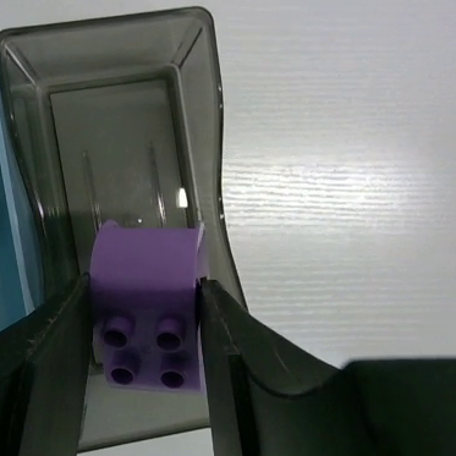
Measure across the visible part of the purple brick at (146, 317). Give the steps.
Real size ≈ 4.8 cm
Edge pixels: (145, 227), (147, 387)
Size in pixels = √((147 − 145)² + (387 − 227)²) = 160 px
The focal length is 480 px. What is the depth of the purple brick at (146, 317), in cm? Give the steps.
Depth = focal length × real size / size in pixels = 480 × 4.8 / 160 = 14.4 cm
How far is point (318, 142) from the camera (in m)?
0.25
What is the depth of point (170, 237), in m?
0.14
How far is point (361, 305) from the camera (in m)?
0.26
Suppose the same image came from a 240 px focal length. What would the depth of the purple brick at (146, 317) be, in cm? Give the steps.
Depth = focal length × real size / size in pixels = 240 × 4.8 / 160 = 7.2 cm
